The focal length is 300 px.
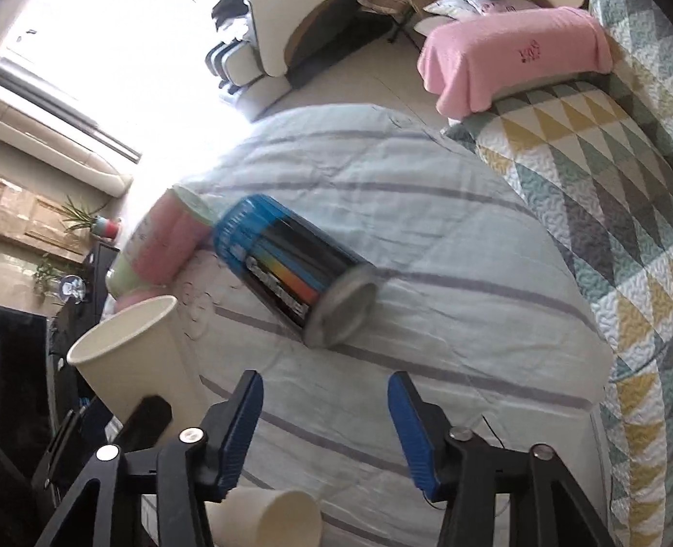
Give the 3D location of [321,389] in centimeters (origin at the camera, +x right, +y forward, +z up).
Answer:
(-1.0, 20.0, -8.2)

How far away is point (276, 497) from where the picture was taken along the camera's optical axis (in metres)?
0.14

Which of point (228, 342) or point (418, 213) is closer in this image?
point (418, 213)

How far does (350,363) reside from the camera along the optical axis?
0.20 metres

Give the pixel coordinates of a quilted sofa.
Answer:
(620, 214)

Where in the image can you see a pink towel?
[513,55]

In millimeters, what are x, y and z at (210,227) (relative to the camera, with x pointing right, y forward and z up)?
(-126, 279, 48)

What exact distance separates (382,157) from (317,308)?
152mm

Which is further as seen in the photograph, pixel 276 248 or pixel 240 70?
pixel 240 70

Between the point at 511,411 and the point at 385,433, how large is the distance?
8.5 cm

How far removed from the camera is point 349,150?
255 mm

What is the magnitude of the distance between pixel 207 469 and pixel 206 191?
0.32m

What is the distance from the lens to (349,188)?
0.792 feet

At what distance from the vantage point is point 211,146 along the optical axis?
163.4 cm

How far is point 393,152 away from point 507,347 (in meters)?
0.18

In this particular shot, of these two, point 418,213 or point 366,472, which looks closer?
point 366,472

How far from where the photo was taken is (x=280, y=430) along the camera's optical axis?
201mm

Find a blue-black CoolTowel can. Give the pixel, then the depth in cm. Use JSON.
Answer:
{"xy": [296, 277], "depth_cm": 16.6}

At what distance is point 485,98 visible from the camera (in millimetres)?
541

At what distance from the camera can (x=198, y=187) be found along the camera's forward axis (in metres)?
0.33
